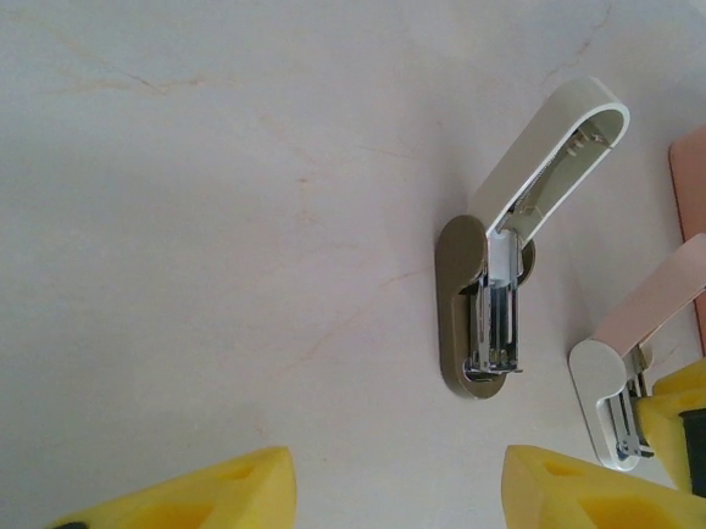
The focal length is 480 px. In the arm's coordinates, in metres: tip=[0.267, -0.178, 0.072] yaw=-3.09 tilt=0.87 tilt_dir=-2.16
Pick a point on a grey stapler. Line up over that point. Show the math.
Grey stapler: at (488, 306)
Where the gripper would land: (284, 446)
Error right in the picture ≈ 0.066 m
Error up in the picture ≈ 0.044 m
Picture right, in the arm's axes = (cos(yaw), sin(yaw)) = (cos(-3.09), sin(-3.09)) = (-0.999, -0.052)
Picture up, in the arm's axes = (-sin(yaw), cos(yaw)) = (0.052, -0.999)
Move = error right × picture right + error up × picture up = 0.066 × (-0.999, -0.052) + 0.044 × (0.052, -0.999) = (-0.064, -0.047) m
Goal = tip + move = (0.267, -0.178) + (-0.064, -0.047) = (0.203, -0.225) m
Length of the move = √((-0.064)² + (-0.047)²) = 0.079 m
Lined up already (within 0.02 m)? 0.079 ≥ 0.02, so no
